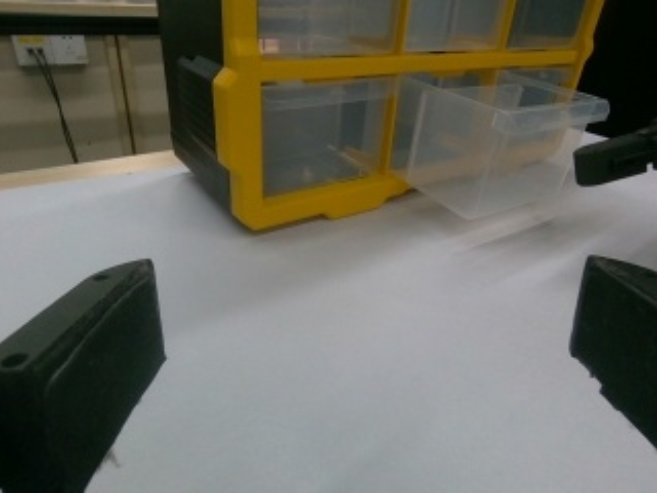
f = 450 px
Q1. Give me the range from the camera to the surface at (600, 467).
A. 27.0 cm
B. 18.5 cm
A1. B

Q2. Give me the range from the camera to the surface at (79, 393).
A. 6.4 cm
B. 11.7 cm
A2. A

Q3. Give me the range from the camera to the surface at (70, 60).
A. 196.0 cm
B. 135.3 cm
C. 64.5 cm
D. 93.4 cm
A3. B

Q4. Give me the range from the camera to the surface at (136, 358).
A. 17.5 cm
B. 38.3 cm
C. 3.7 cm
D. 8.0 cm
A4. D

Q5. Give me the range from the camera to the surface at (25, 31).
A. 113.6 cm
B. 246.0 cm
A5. A

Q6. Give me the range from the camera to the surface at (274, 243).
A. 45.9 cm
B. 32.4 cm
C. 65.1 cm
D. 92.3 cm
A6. B

